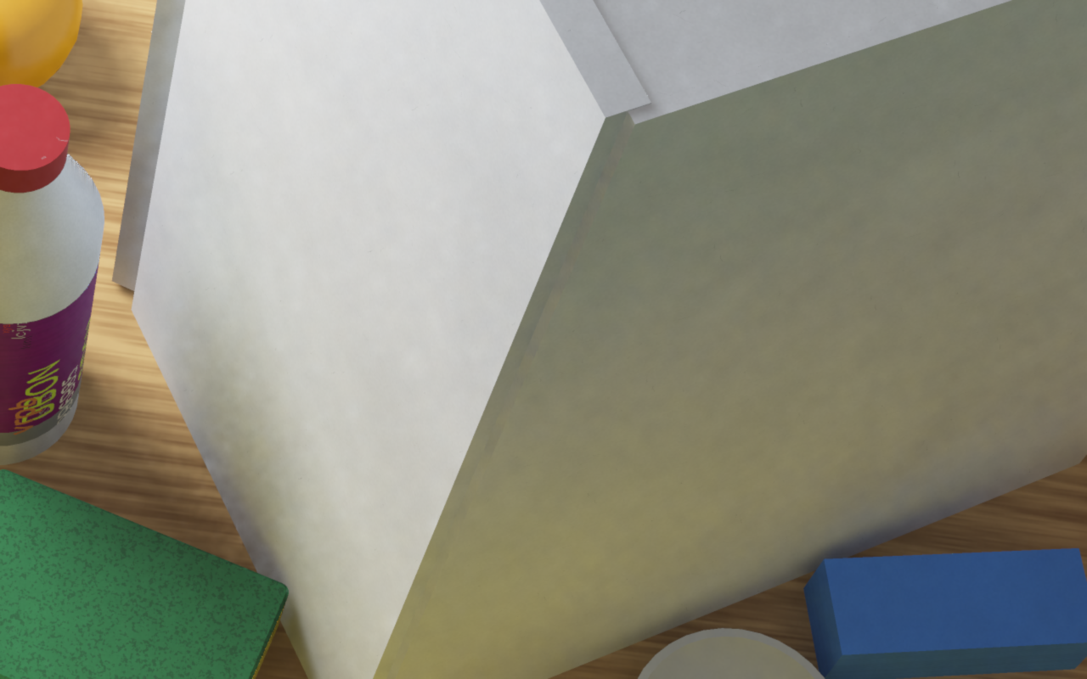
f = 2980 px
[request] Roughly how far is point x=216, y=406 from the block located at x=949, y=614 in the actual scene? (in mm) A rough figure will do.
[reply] 263mm
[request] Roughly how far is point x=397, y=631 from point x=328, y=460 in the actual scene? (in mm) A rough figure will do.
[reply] 56mm
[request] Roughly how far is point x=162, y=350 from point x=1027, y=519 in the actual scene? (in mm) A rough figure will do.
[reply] 319mm
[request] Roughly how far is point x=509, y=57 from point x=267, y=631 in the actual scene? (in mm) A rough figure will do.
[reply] 339mm
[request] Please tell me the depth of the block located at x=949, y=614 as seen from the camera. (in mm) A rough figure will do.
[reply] 1033mm
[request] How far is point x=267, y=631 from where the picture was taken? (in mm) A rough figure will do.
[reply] 974mm
